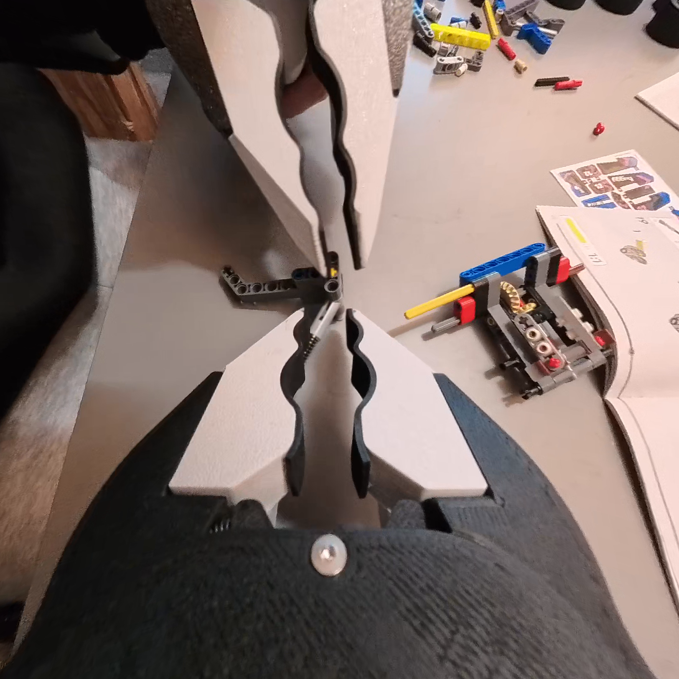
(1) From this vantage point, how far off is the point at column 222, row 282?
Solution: 17.1 cm
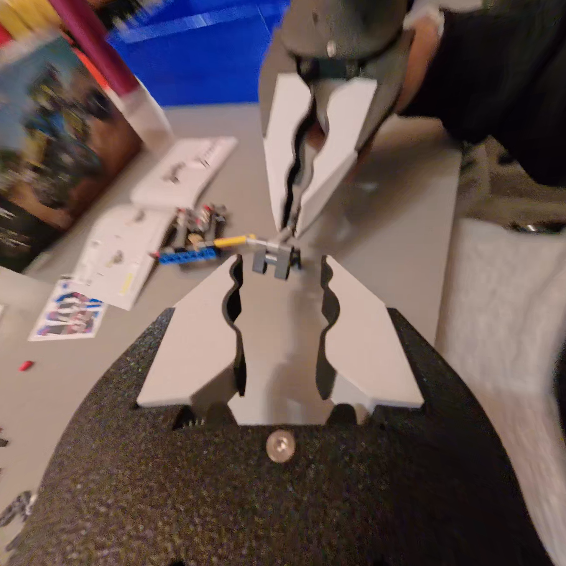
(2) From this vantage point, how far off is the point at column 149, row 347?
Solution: 7.6 cm
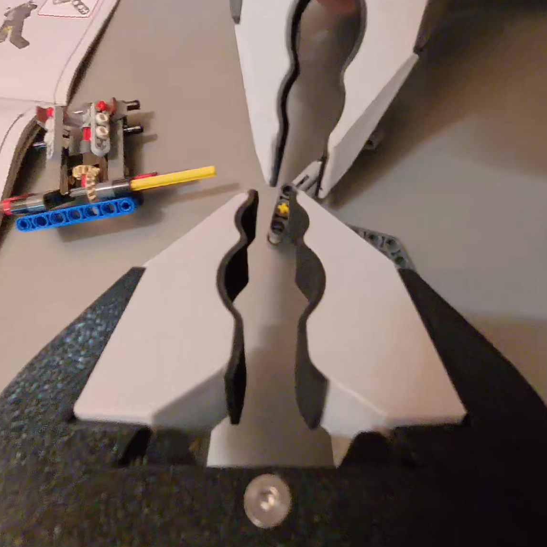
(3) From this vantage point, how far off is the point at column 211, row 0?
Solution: 23.2 cm
